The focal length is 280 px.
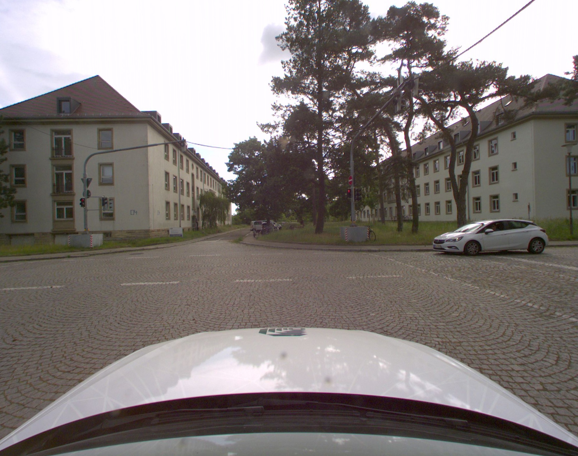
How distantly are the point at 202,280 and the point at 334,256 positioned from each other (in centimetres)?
590

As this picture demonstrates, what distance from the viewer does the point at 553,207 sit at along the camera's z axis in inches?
1217

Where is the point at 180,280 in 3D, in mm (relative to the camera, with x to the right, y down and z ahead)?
(-3007, 1408, 7690)

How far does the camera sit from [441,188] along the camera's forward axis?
4681cm

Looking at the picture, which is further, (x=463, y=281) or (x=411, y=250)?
(x=411, y=250)

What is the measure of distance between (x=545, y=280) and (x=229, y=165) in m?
34.4

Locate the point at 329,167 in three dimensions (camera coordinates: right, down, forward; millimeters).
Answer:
(3347, -5154, 24285)

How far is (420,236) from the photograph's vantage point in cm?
1923

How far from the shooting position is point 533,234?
11917 mm

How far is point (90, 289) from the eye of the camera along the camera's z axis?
6.82m

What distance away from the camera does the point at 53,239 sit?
27.2 metres

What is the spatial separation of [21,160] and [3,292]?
94.4ft

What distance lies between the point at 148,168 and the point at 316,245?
19.9 meters

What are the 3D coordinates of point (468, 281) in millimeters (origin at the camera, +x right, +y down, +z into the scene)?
(4281, 1267, 7019)

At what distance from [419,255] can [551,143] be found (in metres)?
30.7

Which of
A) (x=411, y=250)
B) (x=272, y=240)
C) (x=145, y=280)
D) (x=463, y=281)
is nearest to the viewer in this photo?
(x=463, y=281)

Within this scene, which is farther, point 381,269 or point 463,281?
point 381,269

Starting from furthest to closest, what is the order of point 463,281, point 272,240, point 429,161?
1. point 429,161
2. point 272,240
3. point 463,281

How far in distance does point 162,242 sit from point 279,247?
12522 millimetres

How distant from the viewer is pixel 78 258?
13924 mm

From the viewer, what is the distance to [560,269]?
332 inches

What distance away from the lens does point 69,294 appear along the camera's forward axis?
20.9ft

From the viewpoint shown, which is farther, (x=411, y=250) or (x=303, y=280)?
(x=411, y=250)
